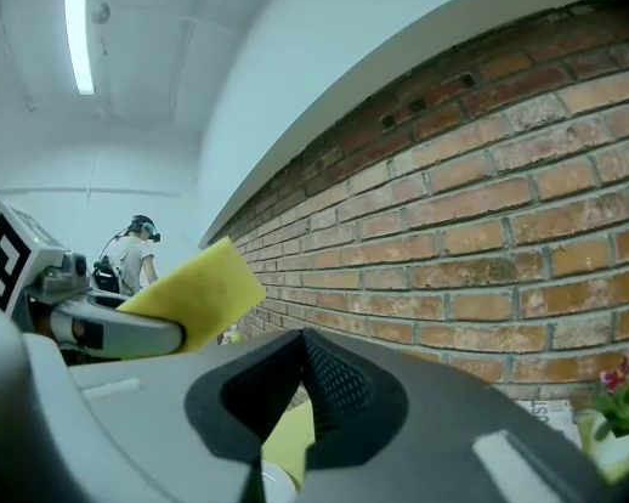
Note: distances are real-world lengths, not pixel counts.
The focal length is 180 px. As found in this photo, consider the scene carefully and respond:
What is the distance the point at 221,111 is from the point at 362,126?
140.9 centimetres

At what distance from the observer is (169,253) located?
192.8cm

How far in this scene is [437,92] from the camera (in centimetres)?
26.6

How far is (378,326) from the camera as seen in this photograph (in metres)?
0.413

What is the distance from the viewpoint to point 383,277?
40.4cm

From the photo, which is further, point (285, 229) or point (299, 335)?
point (285, 229)

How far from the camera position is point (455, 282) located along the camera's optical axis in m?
0.289

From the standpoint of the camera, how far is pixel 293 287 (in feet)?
2.226

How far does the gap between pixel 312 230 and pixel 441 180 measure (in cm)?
38.4

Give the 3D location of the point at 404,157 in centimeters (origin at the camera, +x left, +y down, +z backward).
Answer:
(-19.6, -20.0, -34.6)

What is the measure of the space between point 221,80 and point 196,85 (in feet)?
1.245

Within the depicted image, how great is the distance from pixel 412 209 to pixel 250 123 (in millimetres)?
706

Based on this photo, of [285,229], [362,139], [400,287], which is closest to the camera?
[400,287]

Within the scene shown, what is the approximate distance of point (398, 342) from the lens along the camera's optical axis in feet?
1.219

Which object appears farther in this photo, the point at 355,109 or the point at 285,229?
the point at 285,229

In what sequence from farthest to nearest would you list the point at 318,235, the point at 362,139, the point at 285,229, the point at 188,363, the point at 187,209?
the point at 187,209 > the point at 285,229 > the point at 318,235 > the point at 362,139 > the point at 188,363

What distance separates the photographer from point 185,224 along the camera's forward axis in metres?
2.076

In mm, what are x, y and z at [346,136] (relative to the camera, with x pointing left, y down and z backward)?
(-93, -320, -458)

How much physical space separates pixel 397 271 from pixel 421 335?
144 millimetres

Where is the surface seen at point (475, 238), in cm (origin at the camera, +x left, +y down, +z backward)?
(-27.9, -1.9, -26.3)

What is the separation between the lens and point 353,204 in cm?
45.7

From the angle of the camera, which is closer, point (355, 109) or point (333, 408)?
point (333, 408)

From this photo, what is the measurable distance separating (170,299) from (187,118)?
3.018m
